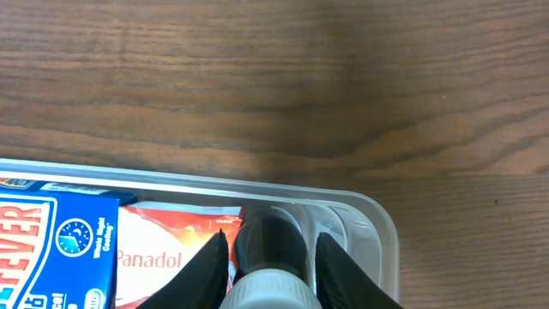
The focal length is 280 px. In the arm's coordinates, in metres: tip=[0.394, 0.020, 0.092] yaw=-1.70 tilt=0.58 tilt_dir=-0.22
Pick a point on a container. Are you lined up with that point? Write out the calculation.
Container: at (340, 213)
Going straight down, the gripper lands at: (263, 224)
Gap right in the picture ≈ 0.053 m
Gap up in the picture ≈ 0.008 m
Picture right, in the arm's axes = (cos(yaw), sin(yaw)) = (cos(-1.70), sin(-1.70)) = (-0.129, -0.992)
Picture up, in the arm's axes = (-sin(yaw), cos(yaw)) = (0.992, -0.129)
Move = gap right × picture right + gap up × picture up = 0.053 × (-0.129, -0.992) + 0.008 × (0.992, -0.129) = (0.001, -0.054) m
Goal = tip + move = (0.394, 0.020) + (0.001, -0.054) = (0.395, -0.034) m
Distance to move = √(0.001² + (-0.054)²) = 0.054 m
Lined up (within 0.02 m)? 0.054 ≥ 0.02, so no
